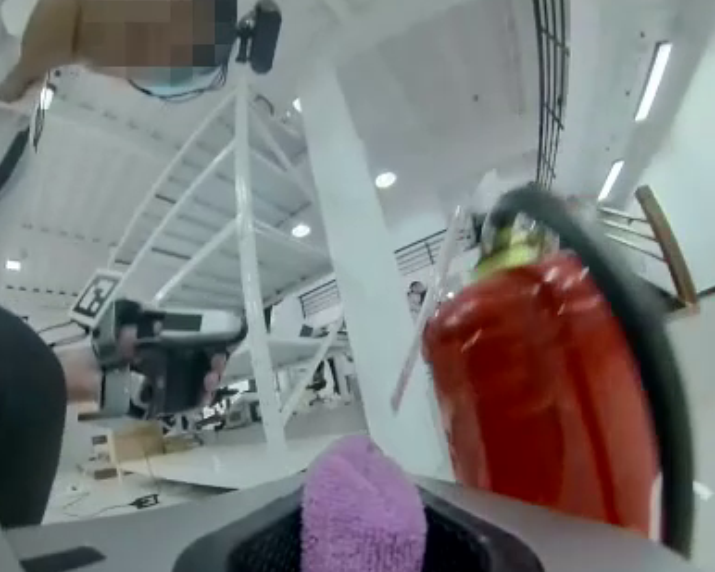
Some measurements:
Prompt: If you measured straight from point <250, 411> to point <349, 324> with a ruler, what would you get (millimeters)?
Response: 1115 mm.

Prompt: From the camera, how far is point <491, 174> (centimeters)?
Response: 296.3 cm.

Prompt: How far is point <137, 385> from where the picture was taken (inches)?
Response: 8.5 in.

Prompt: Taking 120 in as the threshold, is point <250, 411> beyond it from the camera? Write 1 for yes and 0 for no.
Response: 0

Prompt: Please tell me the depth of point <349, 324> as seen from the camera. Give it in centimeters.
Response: 115.8 cm.

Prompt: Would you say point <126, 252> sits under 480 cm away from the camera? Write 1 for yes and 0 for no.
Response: 1

